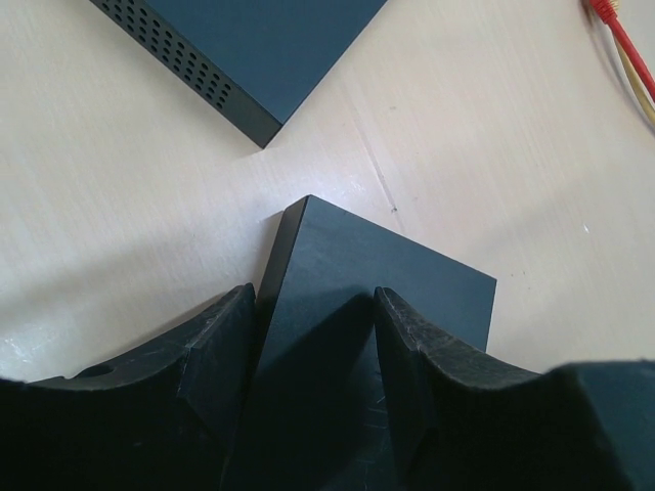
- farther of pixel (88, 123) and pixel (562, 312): pixel (562, 312)
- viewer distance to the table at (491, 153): 22.9 centimeters
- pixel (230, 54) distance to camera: 13.9 centimeters
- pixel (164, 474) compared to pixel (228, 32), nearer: pixel (164, 474)
